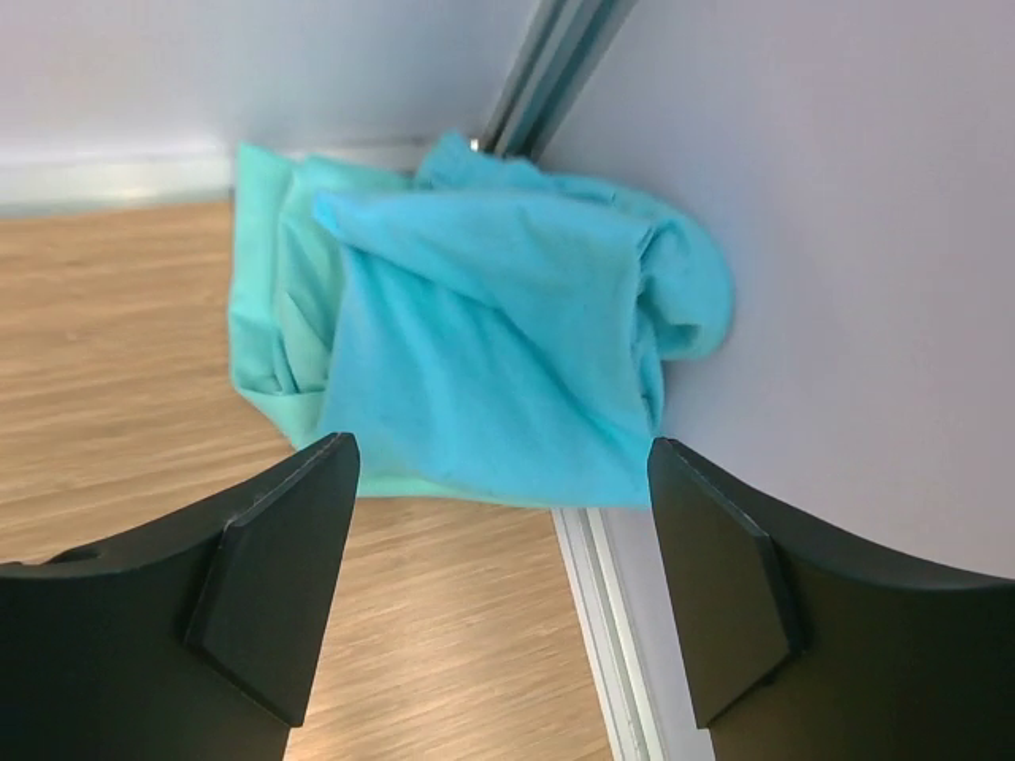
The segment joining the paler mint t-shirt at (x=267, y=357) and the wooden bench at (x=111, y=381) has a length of 0.079 m.
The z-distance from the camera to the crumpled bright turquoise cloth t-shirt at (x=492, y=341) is 0.316 m.
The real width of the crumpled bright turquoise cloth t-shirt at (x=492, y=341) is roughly 0.253 m.
